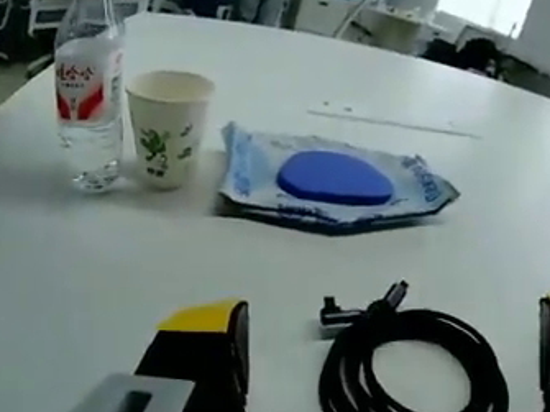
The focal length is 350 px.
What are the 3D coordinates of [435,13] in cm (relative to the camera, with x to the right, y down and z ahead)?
(197.6, -250.5, 366.2)

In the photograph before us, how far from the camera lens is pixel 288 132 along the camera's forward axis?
409 mm

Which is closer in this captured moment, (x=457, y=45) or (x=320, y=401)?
(x=320, y=401)

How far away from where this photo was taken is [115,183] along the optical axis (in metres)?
0.286

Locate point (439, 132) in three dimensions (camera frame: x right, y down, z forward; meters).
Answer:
(0.259, -0.116, 0.499)

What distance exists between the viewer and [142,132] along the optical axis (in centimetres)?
25.6

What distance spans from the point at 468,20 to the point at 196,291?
422.8 cm

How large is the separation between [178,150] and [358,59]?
66.1 cm

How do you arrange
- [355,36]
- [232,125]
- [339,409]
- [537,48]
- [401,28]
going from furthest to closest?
[355,36] > [401,28] > [537,48] > [232,125] > [339,409]

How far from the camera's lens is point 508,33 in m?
2.562

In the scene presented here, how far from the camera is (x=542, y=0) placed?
2022 mm

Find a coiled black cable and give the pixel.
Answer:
(412,384)

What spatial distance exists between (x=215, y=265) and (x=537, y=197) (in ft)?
1.361

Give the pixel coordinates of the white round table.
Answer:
(20, 245)

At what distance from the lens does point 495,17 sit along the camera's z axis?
2717 mm

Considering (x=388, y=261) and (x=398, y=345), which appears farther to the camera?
(x=388, y=261)

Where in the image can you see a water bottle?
(87, 92)

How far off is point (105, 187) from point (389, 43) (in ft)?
11.713

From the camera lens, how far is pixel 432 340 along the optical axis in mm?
199

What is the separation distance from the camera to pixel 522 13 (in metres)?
2.330
